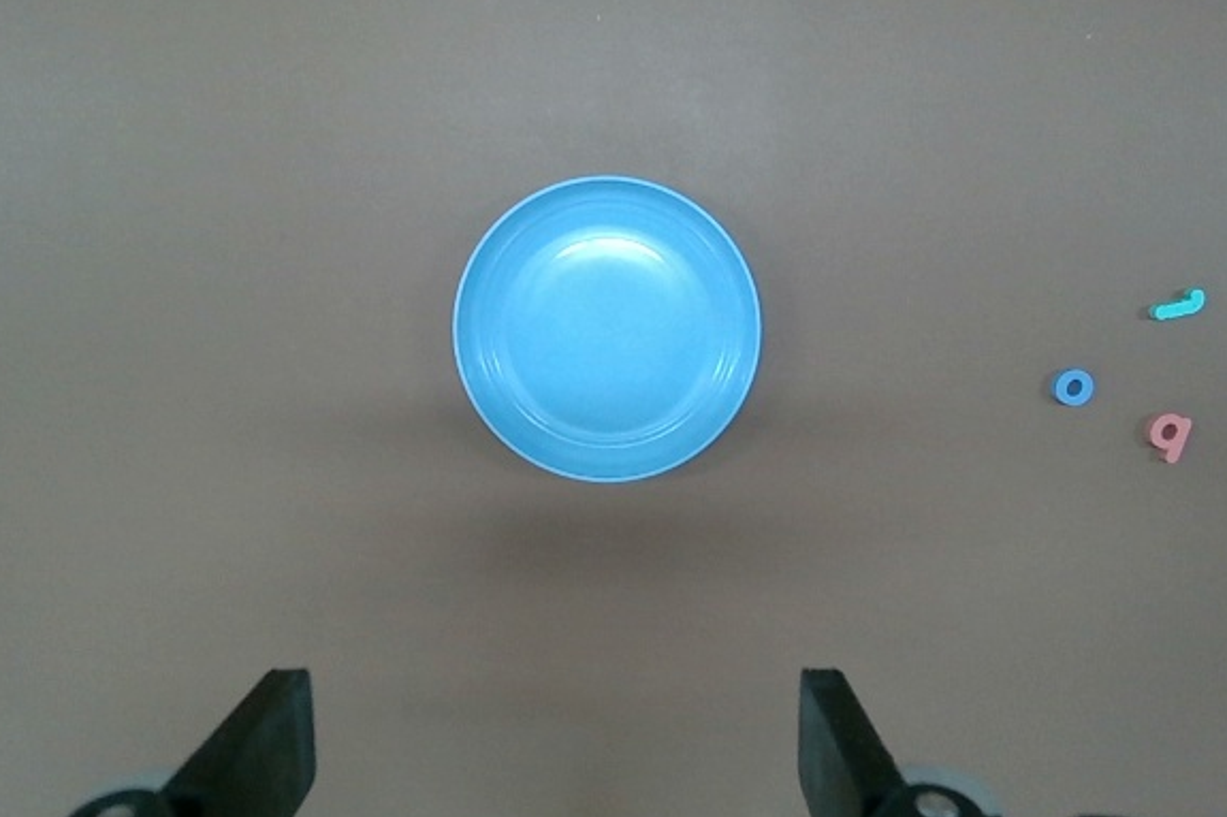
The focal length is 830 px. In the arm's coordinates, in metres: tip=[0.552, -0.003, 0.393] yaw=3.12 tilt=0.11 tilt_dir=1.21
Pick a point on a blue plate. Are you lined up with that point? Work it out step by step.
Blue plate: pixel (607, 321)
Going straight down, the gripper lands at: (616, 355)
Offset right in the picture ≈ -0.006 m
Offset up in the picture ≈ 0.023 m
Picture right, in the arm's axes = (cos(yaw), sin(yaw)) = (cos(3.12), sin(3.12)) = (-1.000, 0.022)
Picture up, in the arm's axes = (-sin(yaw), cos(yaw)) = (-0.022, -1.000)
Move = offset right · picture right + offset up · picture up = -0.006 · (-1.000, 0.022) + 0.023 · (-0.022, -1.000) = (0.005, -0.023) m
Target = tip + move = (0.552, -0.003) + (0.005, -0.023) = (0.557, -0.026) m
Length of the move = √(0.005² + (-0.023)²) = 0.024 m
Lined up (within 0.02 m)? 0.024 ≥ 0.02, so no
